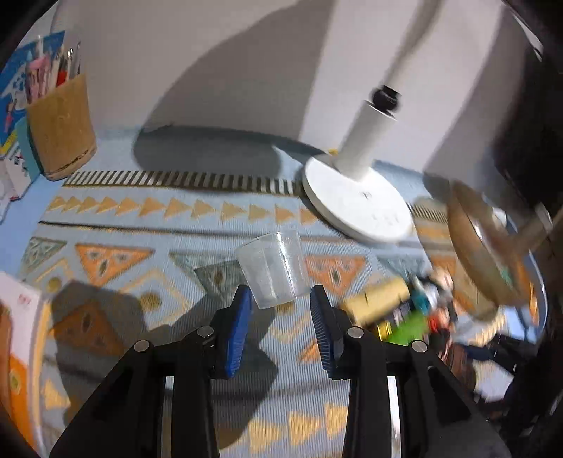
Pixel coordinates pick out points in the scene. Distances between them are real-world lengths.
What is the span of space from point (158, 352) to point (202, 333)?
2.1 cm

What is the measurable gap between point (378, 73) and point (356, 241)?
0.24 metres

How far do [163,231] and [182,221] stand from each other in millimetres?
20

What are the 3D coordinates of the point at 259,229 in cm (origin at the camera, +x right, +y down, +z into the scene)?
(-1.8, -0.5, 19.8)

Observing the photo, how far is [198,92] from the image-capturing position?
0.23 metres

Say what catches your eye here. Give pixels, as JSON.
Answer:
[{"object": "clear plastic cup", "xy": [273, 270]}, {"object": "cork pen holder", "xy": [60, 127]}]

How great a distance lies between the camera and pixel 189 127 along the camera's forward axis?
26.4 centimetres

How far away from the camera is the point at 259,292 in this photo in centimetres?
12.7

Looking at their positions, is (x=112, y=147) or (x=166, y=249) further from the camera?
(x=112, y=147)

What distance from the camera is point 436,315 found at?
0.507 ft

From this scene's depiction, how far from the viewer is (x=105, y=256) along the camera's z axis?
0.14 meters

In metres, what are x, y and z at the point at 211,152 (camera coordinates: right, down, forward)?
(-0.087, -0.106, 0.256)

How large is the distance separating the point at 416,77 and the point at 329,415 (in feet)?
1.38

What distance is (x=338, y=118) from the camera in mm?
281

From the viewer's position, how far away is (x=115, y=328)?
10.8 centimetres

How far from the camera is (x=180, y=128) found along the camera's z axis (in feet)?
0.85

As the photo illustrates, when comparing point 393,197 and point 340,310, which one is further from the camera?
point 393,197

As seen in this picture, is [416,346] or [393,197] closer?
[416,346]
